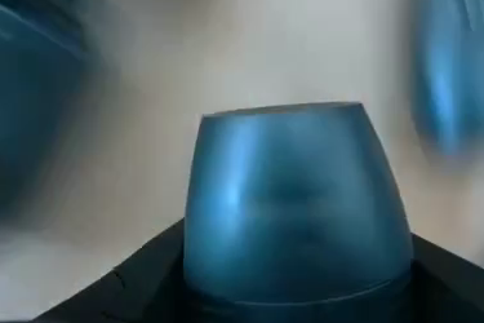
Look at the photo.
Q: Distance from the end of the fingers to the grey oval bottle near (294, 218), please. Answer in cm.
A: The grey oval bottle near (294, 218) is 4.2 cm away.
